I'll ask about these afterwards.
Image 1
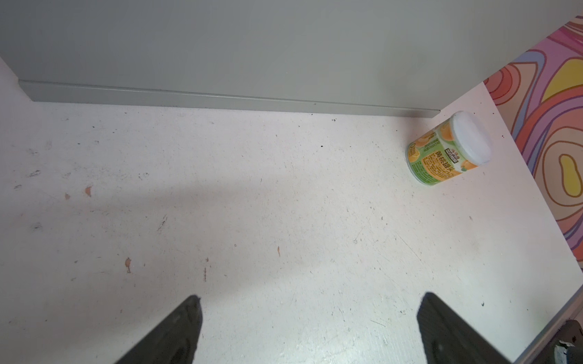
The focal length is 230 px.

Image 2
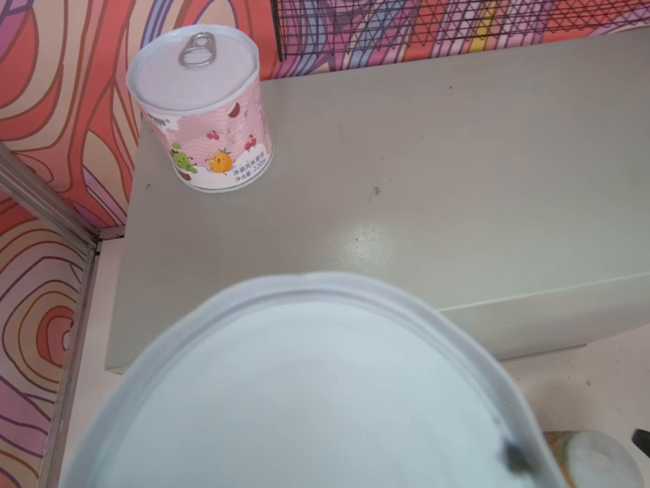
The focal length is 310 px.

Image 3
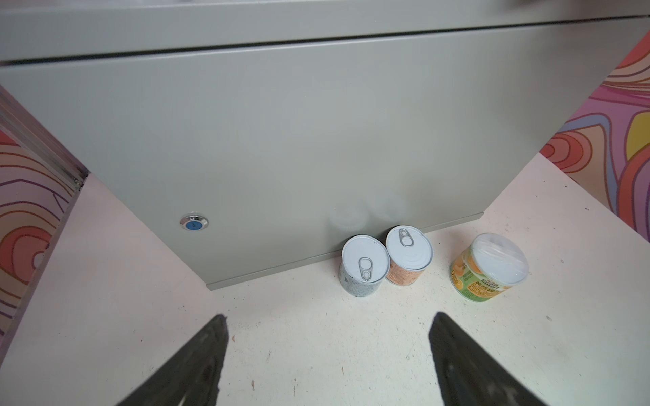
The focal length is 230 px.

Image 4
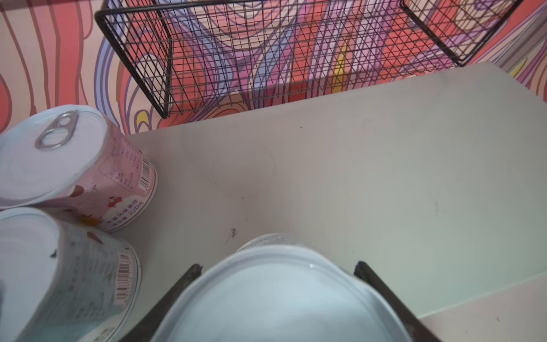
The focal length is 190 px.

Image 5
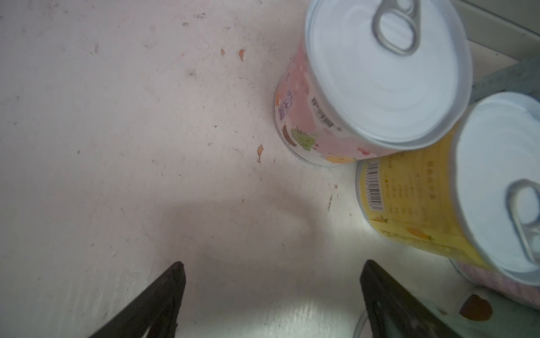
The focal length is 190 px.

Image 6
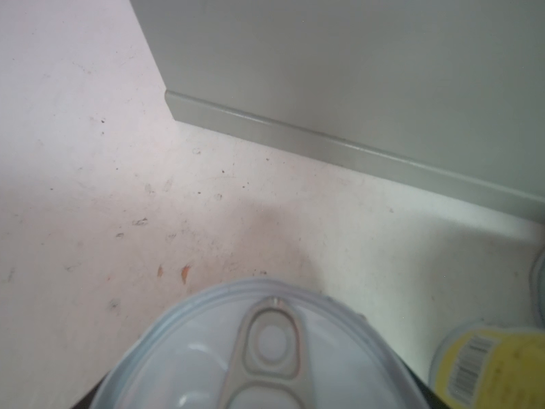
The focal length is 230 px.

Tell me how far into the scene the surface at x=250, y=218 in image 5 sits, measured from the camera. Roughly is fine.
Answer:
12 cm
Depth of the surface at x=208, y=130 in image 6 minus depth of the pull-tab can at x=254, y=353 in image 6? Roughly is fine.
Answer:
7 cm
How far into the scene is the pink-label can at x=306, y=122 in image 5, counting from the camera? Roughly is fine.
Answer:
9 cm
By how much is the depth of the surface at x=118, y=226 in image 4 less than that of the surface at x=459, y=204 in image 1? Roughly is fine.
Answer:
21 cm
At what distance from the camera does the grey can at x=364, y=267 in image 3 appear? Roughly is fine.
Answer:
34 cm
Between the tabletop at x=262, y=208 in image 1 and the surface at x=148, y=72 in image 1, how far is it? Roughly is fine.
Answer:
15 cm
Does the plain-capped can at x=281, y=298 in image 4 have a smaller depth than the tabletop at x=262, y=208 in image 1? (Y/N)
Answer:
Y
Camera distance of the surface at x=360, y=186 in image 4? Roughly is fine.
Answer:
17 cm
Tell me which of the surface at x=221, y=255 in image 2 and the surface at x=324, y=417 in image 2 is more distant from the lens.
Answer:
The surface at x=221, y=255 in image 2
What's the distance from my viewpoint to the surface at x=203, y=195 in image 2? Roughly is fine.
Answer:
21 cm
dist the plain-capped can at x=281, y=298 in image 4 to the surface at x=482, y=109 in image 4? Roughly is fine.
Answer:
30 cm
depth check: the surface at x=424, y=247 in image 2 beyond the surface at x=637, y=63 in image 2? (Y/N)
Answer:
N
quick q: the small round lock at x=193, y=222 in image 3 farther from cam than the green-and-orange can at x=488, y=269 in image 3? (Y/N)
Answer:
N
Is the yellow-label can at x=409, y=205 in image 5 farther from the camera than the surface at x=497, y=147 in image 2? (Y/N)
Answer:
N
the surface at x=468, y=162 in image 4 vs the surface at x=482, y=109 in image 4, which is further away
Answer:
The surface at x=482, y=109 in image 4
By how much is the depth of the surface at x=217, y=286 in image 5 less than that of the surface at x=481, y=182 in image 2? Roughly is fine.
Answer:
11 cm
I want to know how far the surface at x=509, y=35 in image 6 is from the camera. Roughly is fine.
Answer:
6 cm
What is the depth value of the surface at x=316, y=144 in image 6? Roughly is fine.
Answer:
12 cm
